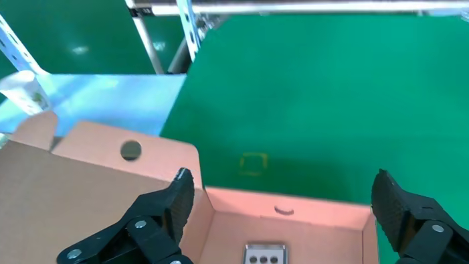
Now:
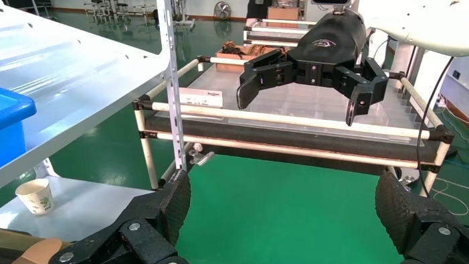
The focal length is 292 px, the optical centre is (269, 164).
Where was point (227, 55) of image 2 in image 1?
out of view
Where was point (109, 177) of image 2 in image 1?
hidden
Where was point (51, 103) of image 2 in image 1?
out of view
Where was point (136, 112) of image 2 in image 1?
out of view
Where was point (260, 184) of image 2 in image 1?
[297, 43]
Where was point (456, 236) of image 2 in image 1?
on the gripper
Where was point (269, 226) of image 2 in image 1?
[320, 88]
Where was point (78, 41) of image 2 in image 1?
out of view
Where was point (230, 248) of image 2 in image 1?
[276, 118]
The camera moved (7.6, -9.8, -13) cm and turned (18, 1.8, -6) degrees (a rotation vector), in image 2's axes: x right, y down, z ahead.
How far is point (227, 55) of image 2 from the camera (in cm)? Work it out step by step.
Match in image 1: out of view, so can't triangulate
Depth by eye ≈ 161.5 cm
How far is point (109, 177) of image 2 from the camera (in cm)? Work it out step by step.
Match in image 1: hidden, so can't triangulate
Depth by eye ≈ 202.2 cm
